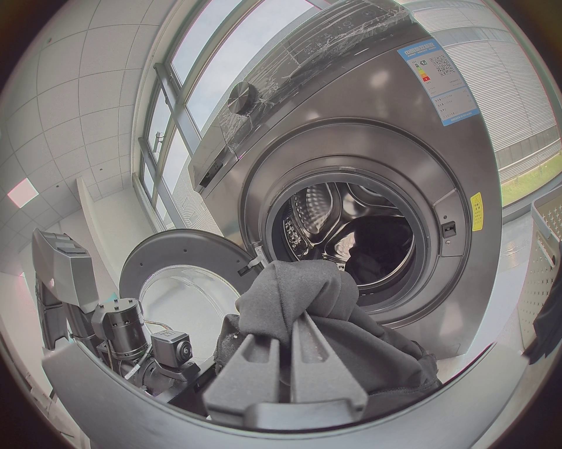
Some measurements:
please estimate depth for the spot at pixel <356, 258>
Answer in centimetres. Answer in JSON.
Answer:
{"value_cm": 47}
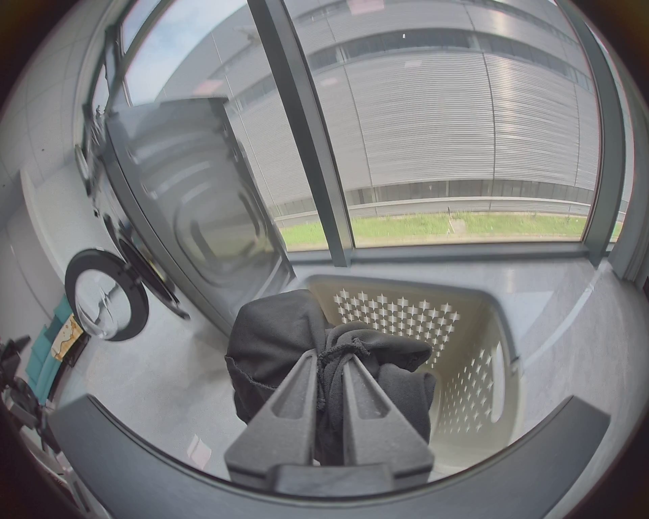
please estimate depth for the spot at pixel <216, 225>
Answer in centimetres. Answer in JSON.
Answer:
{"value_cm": 40}
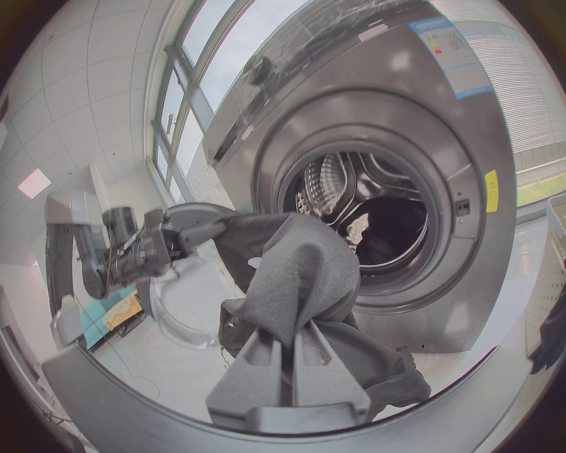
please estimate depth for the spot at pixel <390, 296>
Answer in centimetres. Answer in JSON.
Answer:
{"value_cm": 27}
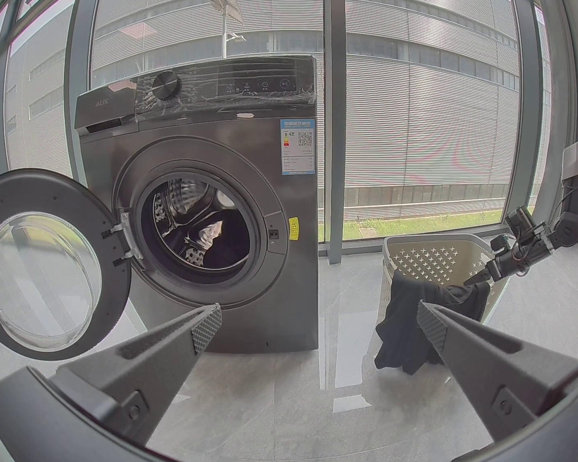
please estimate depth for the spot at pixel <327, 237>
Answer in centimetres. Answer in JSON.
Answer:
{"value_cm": 111}
